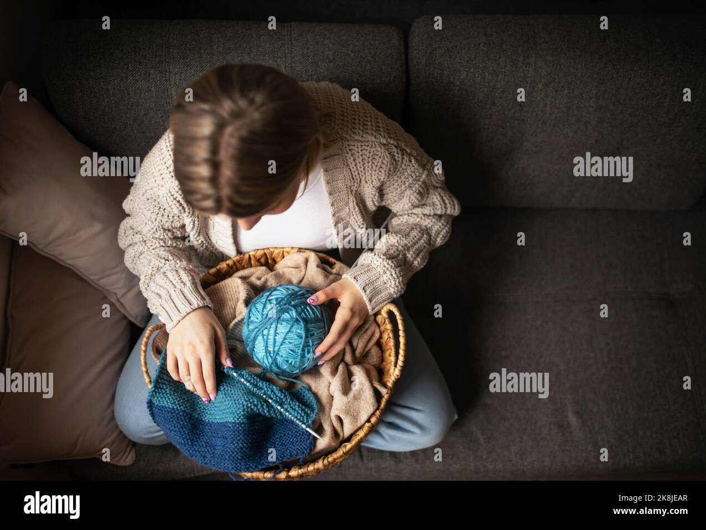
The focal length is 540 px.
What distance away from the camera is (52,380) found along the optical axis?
41.4 inches

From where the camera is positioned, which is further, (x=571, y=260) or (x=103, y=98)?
(x=571, y=260)

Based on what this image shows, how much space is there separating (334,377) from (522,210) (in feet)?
2.40

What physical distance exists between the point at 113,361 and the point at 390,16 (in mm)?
1064

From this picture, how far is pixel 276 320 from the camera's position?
886mm

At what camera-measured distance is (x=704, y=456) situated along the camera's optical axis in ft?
3.91

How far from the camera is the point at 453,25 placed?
3.67 ft

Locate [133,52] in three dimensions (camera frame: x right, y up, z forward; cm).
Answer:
(-43, 41, 106)

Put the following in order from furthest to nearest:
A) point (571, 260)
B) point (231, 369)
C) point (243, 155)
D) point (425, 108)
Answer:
point (571, 260) → point (425, 108) → point (231, 369) → point (243, 155)

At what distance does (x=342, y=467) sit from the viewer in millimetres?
1172

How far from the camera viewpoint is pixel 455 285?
1338mm

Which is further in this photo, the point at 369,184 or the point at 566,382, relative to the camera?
the point at 566,382

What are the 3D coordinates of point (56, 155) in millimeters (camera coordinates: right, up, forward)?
(-565, 208, 1035)

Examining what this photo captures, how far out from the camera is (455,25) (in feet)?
3.67

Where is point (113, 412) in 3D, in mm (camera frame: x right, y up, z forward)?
(-491, -301, 1113)

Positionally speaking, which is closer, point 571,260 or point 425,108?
point 425,108

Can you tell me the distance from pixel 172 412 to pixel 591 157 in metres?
1.02

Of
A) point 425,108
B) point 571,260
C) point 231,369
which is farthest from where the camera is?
point 571,260

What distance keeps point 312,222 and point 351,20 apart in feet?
2.16

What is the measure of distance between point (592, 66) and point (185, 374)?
98 centimetres

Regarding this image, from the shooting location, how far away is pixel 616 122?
115cm

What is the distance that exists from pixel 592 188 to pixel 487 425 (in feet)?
2.02

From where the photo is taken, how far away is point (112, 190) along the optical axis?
1118mm
